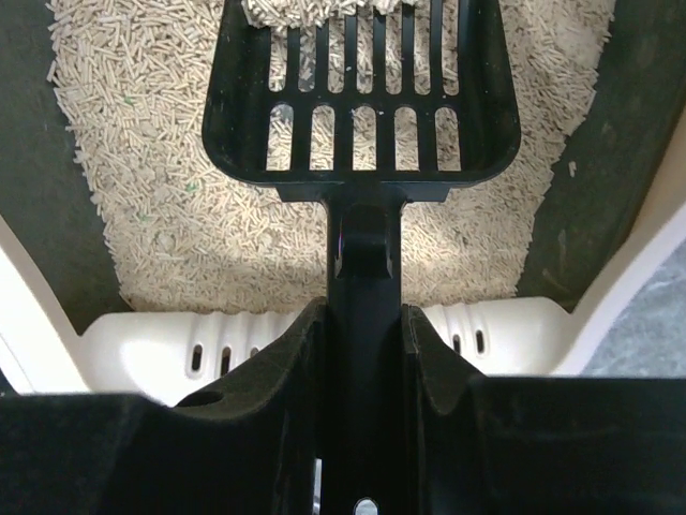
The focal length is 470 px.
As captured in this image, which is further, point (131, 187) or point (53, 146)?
point (131, 187)

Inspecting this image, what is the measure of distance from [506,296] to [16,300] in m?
0.241

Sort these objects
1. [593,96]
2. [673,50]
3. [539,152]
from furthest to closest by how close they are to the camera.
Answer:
[539,152] > [593,96] > [673,50]

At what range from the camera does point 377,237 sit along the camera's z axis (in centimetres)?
12.3

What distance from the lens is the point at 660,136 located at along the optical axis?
0.167 meters

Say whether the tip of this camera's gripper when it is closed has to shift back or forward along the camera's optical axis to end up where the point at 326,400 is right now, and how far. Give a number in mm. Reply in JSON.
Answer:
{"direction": "back", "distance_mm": 29}

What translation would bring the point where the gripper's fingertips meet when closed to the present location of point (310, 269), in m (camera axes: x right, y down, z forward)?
(-0.027, -0.011, 0.105)

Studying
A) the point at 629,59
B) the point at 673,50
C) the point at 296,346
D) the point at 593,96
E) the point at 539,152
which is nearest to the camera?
the point at 296,346

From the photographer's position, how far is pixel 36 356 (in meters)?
0.176

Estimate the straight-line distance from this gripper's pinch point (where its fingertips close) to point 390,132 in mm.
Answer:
65

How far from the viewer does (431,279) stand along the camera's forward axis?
0.885ft

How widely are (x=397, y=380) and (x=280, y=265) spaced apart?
0.143 meters

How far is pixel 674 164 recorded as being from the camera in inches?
6.19

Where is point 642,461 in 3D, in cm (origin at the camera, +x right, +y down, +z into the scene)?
(2.0, 1.4, 2.9)

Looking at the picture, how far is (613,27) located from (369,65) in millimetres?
115

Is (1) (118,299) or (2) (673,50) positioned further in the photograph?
(1) (118,299)

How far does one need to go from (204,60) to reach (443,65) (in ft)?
0.317

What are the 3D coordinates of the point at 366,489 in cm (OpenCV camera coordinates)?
(0.6, 5.5, 10.9)

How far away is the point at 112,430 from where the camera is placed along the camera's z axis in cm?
3.8

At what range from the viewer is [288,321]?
8.97 inches

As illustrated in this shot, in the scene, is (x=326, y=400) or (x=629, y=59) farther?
(x=629, y=59)

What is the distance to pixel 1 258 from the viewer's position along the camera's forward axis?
14.6 centimetres

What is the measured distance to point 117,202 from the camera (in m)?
0.228

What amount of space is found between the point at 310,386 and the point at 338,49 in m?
0.135

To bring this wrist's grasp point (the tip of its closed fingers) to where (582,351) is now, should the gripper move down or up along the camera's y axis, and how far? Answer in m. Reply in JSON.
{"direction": "down", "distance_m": 0.027}

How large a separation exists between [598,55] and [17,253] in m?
0.240

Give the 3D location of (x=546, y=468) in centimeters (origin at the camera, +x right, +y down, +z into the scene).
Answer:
(1.4, 1.4, 3.0)
